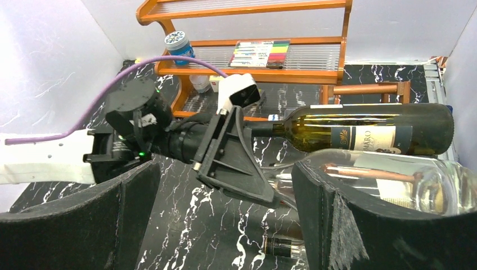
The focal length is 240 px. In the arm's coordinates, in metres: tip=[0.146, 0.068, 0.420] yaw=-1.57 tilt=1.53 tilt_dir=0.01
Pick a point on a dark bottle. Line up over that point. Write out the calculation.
Dark bottle: pixel (393, 129)
Going straight down, the gripper lands: below the image
Gap right in the image: about 0.179 m
Gap up in the image: about 0.125 m
Image right, in the arm's axes = (cos(yaw), sin(yaw)) = (cos(-1.57), sin(-1.57)) = (0.001, -1.000)
Image up, in the arm's axes = (-sin(yaw), cos(yaw)) = (1.000, 0.001)
Move = gap right * image right + gap up * image up = 0.179 * (0.001, -1.000) + 0.125 * (1.000, 0.001) = (0.125, -0.179) m
Goal = tip + move = (0.146, 0.068) + (0.125, -0.179) = (0.271, -0.111) m
Distance to move = sqrt(0.125^2 + (-0.179)^2) = 0.218 m
Lined up before the move (within 0.02 m)? 0.218 >= 0.02, so no
